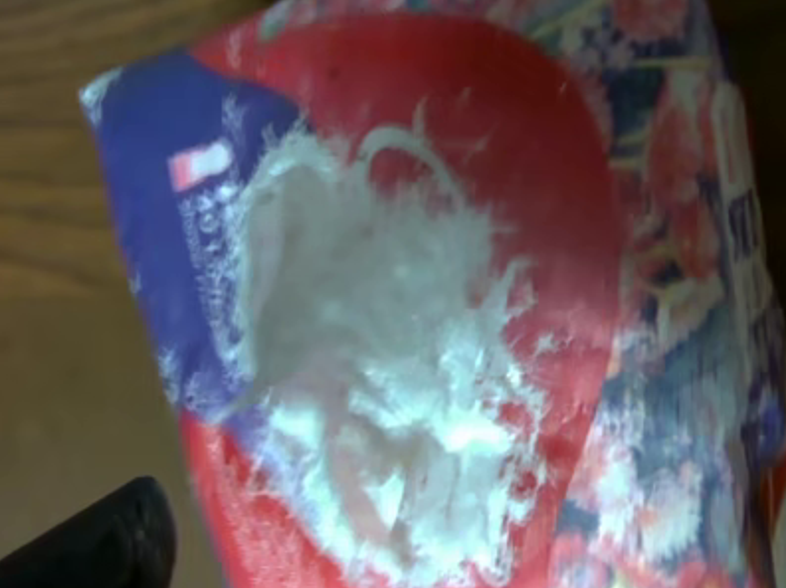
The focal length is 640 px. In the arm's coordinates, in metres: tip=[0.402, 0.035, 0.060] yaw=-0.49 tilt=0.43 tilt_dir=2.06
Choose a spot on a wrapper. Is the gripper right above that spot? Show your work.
Wrapper: pixel (495, 70)
Going straight down, the gripper lands at: (500, 472)
Error right in the picture ~ -0.002 m
Error up in the picture ~ 0.065 m
Picture right, in the arm's axes = (cos(yaw), sin(yaw)) = (cos(-0.49), sin(-0.49)) = (0.882, -0.471)
Picture up, in the arm's axes = (-sin(yaw), cos(yaw)) = (0.471, 0.882)
Move = error right * picture right + error up * picture up = -0.002 * (0.882, -0.471) + 0.065 * (0.471, 0.882) = (0.029, 0.058) m
Target = tip + move = (0.402, 0.035) + (0.029, 0.058) = (0.431, 0.093) m
Length of the move = sqrt(0.029**2 + 0.058**2) = 0.065 m
Lined up (within 0.02 m)? 0.065 >= 0.02, so no
